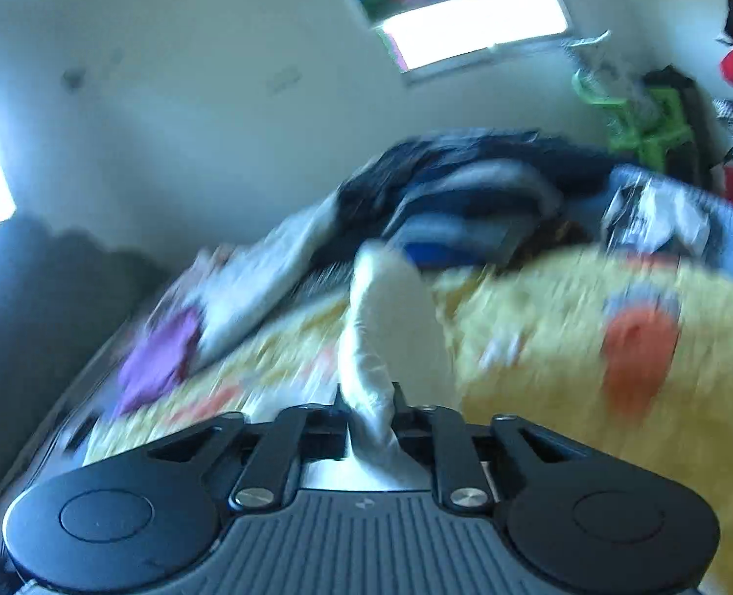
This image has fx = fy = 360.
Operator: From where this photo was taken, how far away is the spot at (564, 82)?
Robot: 5.0 feet.
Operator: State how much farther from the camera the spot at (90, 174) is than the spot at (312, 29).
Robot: 0.9 feet.
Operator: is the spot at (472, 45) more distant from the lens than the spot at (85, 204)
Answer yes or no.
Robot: No.
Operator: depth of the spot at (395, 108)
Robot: 5.5 feet.
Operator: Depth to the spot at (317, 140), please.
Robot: 5.7 feet.
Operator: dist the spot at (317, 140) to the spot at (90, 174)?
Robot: 4.9 feet.
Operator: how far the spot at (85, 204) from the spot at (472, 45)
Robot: 8.1 feet.
